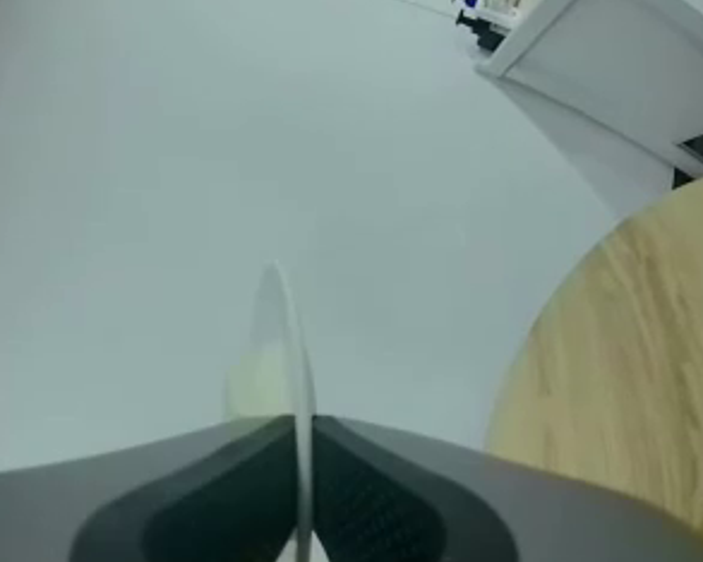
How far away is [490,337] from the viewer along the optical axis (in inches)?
33.01

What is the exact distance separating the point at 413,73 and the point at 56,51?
1.010 meters

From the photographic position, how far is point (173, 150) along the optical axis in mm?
757

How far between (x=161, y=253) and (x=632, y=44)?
1.105m

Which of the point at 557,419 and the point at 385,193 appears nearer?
the point at 557,419

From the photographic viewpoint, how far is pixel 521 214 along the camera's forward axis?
2.705ft

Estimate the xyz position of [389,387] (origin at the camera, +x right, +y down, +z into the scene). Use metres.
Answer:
(0.089, 0.246, 0.828)

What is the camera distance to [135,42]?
727 millimetres

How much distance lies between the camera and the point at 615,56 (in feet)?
1.916

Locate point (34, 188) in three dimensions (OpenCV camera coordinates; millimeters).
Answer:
(-842, -228, 735)

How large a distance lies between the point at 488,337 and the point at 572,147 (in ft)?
1.727

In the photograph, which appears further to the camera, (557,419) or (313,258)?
(313,258)

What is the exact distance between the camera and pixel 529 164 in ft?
2.680

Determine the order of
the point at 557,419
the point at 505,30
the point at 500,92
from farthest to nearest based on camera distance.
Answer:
the point at 500,92 > the point at 505,30 > the point at 557,419

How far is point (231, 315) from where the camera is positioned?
79.3 centimetres

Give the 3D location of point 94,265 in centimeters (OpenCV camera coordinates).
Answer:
(-62.8, -2.6, 76.2)

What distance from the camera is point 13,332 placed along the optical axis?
75.8cm

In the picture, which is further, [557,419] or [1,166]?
[1,166]

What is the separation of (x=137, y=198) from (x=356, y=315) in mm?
588

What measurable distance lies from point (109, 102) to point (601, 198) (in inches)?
51.21

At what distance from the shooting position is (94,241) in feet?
2.486

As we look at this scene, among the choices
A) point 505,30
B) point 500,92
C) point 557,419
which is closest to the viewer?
point 557,419

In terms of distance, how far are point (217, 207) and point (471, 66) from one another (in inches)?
28.10
